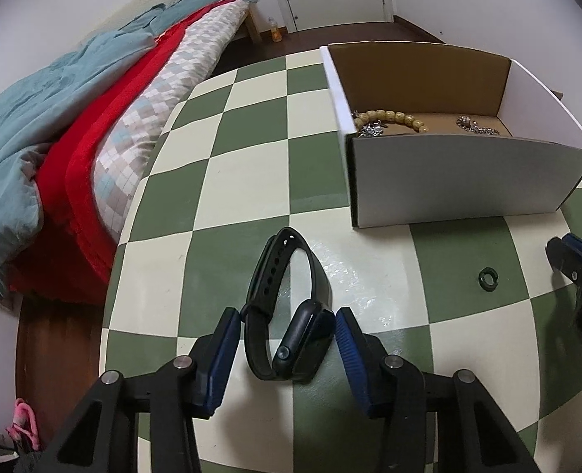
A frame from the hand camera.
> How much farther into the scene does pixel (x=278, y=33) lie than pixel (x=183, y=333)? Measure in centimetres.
132.9
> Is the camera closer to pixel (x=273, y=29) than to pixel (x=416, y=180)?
no
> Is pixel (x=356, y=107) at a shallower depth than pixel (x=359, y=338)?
no
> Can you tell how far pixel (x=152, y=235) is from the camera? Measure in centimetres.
18.1
